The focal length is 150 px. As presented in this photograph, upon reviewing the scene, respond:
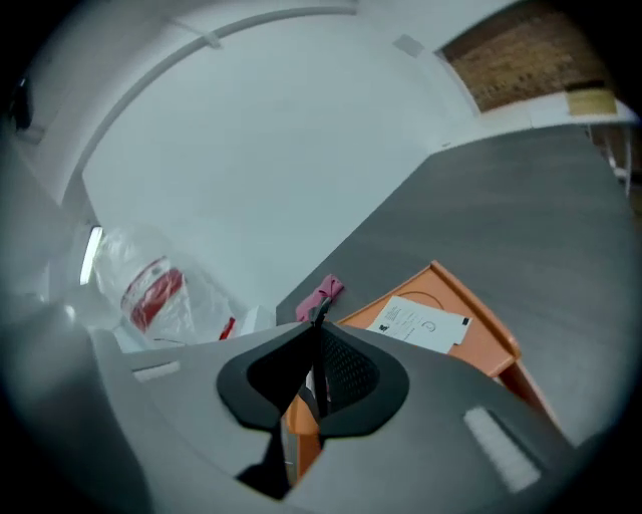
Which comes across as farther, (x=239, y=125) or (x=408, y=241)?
(x=239, y=125)

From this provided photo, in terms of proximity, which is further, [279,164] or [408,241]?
[279,164]

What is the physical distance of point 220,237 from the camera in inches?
19.96

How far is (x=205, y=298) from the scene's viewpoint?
348 millimetres

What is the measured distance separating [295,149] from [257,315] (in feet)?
2.035

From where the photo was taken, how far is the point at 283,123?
0.480 m

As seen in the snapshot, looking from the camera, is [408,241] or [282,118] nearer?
[408,241]

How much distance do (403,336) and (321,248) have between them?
51.2 cm

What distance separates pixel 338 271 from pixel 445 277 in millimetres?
357

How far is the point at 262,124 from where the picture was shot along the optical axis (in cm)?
46.0

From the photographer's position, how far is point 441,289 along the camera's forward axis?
0.459 feet

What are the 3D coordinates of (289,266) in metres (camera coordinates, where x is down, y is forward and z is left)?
(0.058, 0.603, 0.124)

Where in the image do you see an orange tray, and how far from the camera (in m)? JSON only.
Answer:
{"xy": [446, 284], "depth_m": 0.138}

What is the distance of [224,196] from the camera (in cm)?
48.1

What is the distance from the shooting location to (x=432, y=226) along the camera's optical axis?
31.6 centimetres

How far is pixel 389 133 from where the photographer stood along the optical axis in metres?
0.598

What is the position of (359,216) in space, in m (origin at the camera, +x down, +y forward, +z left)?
(-0.156, 0.640, -0.172)

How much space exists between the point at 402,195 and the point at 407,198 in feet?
0.199

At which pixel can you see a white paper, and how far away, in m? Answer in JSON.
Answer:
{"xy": [421, 324], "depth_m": 0.125}
